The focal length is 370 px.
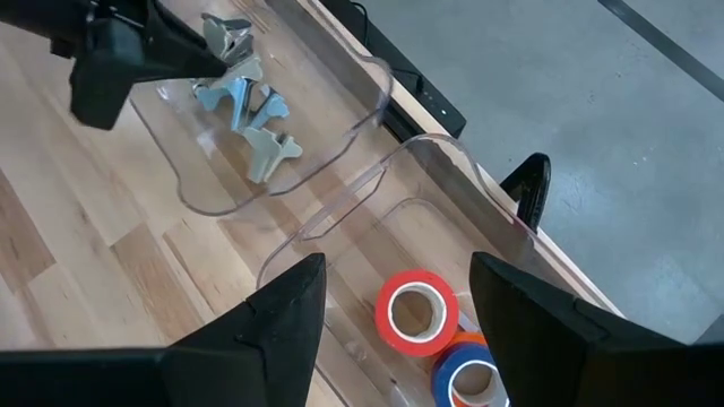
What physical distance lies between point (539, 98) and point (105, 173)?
1.341 meters

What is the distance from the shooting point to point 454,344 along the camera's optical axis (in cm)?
26.9

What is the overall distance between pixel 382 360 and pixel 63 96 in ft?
1.375

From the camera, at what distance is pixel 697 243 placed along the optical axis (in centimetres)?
115.9

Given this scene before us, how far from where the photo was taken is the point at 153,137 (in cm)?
36.6

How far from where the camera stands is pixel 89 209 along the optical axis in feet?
1.134

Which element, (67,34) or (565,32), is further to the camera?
(565,32)

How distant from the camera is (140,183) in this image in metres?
0.352

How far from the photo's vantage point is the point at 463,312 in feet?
1.035

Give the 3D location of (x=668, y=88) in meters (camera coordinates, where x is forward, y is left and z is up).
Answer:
(1.305, -1.083, 0.417)

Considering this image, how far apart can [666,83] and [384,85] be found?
1475 mm

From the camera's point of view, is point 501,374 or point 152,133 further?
point 152,133

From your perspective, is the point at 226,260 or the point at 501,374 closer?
the point at 501,374

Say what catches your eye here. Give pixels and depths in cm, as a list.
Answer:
- red tape roll [417,311]: 31.2 cm

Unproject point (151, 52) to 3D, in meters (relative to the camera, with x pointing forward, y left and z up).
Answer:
(0.241, 0.145, 0.101)

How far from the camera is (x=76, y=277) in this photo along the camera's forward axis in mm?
328

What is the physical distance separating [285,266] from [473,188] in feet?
0.586

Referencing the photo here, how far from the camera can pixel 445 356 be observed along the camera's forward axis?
0.860 feet
